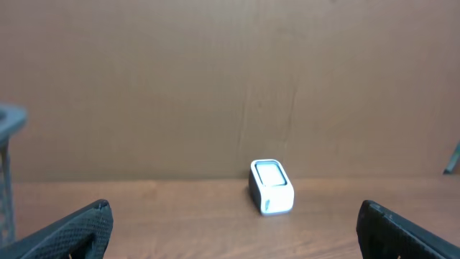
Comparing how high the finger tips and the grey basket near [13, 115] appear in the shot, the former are lower.
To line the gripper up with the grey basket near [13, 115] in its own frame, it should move 24.7 centimeters left and 2.8 centimeters down.
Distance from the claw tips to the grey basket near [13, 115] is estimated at 30.2 centimeters.
